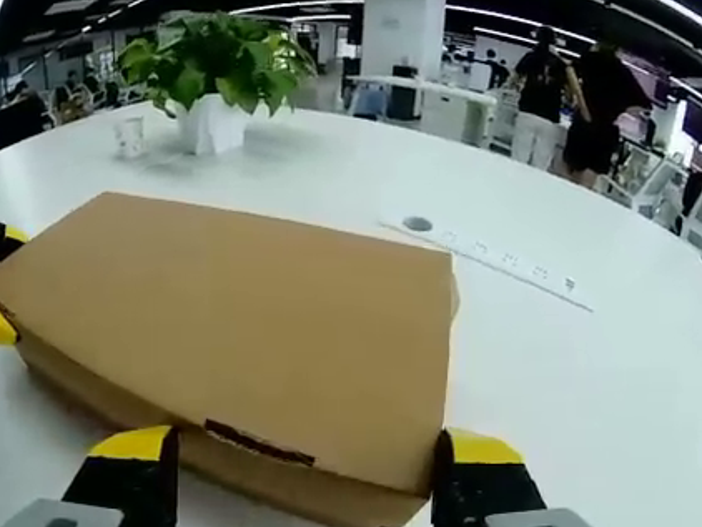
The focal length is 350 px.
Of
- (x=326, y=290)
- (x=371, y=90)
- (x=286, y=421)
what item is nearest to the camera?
(x=286, y=421)

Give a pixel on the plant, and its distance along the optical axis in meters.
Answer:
(203, 72), 0.505 meters

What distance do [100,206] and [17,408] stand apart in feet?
0.575

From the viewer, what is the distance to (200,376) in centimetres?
11.4

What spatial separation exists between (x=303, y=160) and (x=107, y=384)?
1.931 feet

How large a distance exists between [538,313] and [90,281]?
1.245 ft

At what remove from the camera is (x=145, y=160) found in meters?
0.614

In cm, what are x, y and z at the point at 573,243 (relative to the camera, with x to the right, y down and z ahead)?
(35.3, -3.2, 47.6)

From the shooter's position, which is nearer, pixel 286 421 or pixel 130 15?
pixel 286 421

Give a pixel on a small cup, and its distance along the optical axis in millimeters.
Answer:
[133,135], 609 millimeters

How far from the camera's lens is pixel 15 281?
0.143m

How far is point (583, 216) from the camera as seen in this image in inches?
23.22

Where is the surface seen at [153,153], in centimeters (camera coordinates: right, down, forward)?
(-41.9, -24.3, 64.8)

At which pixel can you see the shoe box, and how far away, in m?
(237, 321), 0.140 m

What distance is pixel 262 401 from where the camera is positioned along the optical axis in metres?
0.110

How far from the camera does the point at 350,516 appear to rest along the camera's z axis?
4.40 inches

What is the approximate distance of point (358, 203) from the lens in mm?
491

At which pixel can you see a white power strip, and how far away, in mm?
(503, 275), 378 mm

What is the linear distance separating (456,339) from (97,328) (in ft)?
0.855

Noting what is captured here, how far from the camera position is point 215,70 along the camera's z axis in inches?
20.21

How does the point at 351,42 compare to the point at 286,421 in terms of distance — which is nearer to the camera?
the point at 286,421

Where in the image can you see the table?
(619, 404)
